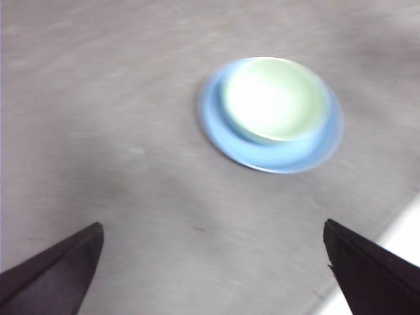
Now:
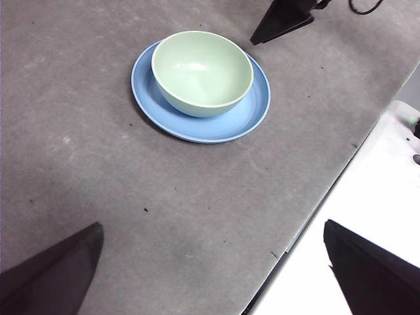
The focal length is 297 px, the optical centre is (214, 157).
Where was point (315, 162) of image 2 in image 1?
[369, 201]
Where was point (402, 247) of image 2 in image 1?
out of view
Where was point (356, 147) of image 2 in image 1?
[415, 189]
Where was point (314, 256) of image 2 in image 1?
hidden
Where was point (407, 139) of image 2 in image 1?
out of view
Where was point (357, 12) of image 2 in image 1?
out of view
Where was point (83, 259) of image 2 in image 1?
on the gripper
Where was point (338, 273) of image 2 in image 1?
on the gripper
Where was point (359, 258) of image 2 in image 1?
on the gripper
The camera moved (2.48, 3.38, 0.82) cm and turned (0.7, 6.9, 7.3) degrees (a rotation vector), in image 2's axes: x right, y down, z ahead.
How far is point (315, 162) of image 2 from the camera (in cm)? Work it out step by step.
Match in image 1: (369, 201)
Lens distortion: small
With the camera's turn undone = (369, 201) rotated by (-0.7, -6.9, -7.3) degrees = (330, 185)
Parallax in y = 185 - 162 = 23 px
Pixels from centre = 185 - 157 = 28 px
Depth = (focal length · move down - pixels from centre · move ahead) / parallax = (297 · 3.38 - 28 · 0.82) / 23 = (1003.86 - 22.96) / 23 = 980.9 / 23 = 42.6 cm
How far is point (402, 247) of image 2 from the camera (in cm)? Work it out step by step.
Match in image 1: out of view, so can't triangulate
Depth ≈ 38.5 cm
